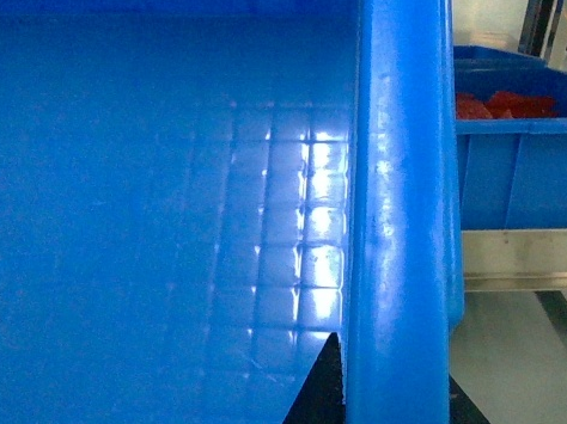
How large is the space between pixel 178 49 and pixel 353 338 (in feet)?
0.88

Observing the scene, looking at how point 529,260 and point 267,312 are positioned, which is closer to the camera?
point 267,312

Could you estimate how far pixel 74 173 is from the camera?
279mm

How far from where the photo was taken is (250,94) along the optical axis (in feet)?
0.92

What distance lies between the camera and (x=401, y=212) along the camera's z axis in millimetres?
84

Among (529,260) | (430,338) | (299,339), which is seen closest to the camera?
(430,338)

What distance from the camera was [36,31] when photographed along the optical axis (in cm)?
32.7

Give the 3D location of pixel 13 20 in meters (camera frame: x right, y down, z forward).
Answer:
(-0.175, -0.125, 0.334)

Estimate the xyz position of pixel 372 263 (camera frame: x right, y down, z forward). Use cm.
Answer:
(1.5, 0.9, 8.1)

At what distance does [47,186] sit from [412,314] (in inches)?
10.01

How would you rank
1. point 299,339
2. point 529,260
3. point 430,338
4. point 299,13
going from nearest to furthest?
point 430,338, point 299,339, point 299,13, point 529,260

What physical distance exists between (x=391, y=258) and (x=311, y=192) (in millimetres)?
173

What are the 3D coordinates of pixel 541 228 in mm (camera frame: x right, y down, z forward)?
(384, 25, 680)

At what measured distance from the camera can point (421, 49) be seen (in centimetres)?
9.6

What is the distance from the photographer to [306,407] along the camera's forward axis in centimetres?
7.1

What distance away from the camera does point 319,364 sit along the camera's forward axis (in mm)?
79

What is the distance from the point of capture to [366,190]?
0.09 metres

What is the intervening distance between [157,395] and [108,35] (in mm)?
224

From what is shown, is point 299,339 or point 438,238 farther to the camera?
point 299,339

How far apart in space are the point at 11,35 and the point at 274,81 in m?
0.18

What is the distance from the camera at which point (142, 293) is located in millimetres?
246

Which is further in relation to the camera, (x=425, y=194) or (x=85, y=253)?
(x=85, y=253)

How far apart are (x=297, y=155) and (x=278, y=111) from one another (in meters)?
0.03
